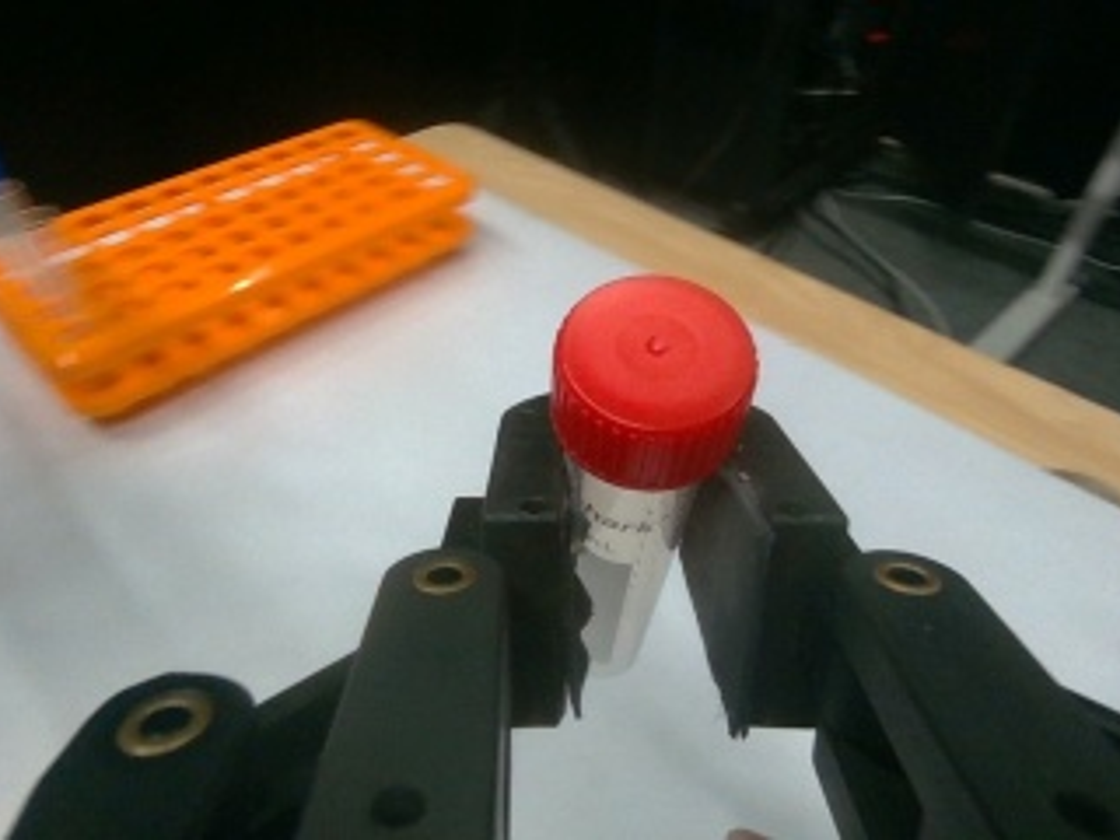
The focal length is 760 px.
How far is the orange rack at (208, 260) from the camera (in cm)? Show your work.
Actual span ≈ 23.6 cm
Edge pixels: (17, 340), (471, 185)
Apparent span = √((471 - 17)² + (340 - 185)²) = 480 px
Depth = focal length × actual span / apparent span = 760 × 23.6 / 480 = 37.4 cm
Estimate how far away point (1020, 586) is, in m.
0.30
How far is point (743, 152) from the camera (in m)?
1.52
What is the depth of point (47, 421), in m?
0.35
